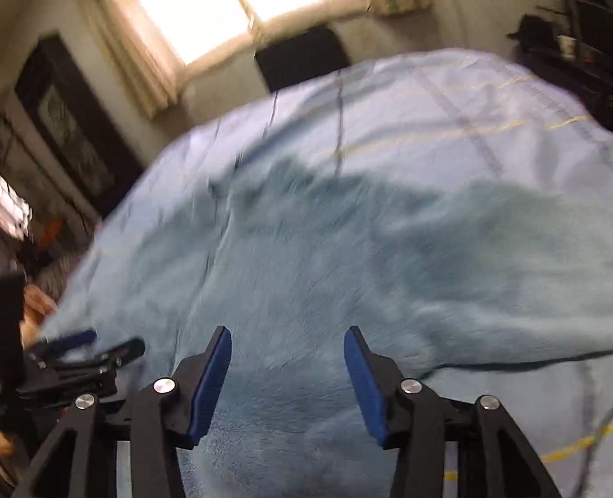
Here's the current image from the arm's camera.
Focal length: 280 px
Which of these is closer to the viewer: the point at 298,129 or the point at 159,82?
point at 298,129

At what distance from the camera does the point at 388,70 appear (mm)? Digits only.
481

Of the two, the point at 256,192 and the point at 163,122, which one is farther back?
point at 163,122

